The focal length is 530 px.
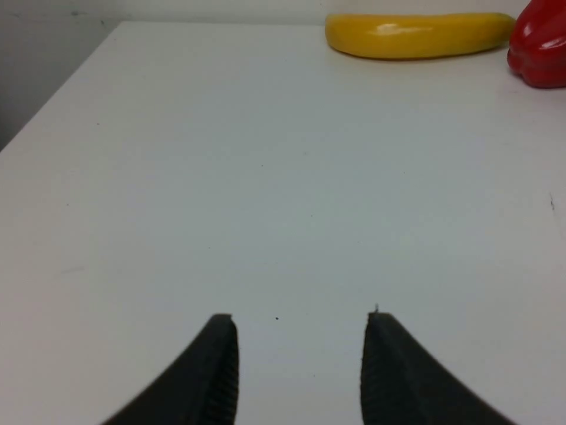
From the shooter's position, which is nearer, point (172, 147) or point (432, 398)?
point (432, 398)

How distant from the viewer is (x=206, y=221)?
334mm

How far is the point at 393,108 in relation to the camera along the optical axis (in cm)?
42.3

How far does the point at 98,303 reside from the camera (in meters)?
0.290

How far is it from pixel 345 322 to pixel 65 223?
0.187m

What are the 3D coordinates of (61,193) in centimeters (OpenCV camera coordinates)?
(-14.8, -1.3, 36.0)

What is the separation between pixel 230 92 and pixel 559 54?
0.844ft

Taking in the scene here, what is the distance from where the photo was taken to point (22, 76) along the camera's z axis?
2.082ft

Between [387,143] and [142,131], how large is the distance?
184 mm

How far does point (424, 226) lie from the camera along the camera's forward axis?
32.4 centimetres

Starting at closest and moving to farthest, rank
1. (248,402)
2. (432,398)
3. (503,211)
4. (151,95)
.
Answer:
(432,398), (248,402), (503,211), (151,95)

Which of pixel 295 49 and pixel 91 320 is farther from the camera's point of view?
pixel 295 49

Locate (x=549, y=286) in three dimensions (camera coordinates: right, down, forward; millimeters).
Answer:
(144, 40, 287)

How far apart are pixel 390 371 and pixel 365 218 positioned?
0.242 m

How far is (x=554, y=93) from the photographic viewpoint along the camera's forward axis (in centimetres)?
42.9

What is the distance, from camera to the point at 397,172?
0.363m

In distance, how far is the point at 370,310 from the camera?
280mm

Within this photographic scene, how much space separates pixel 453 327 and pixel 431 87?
9.47 inches

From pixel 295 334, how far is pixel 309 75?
0.267m

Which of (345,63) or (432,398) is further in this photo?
(345,63)

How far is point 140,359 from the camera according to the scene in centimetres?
26.3

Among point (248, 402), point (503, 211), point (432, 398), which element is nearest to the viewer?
point (432, 398)

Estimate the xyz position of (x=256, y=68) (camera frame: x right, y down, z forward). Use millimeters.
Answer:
(-23, -128, 477)
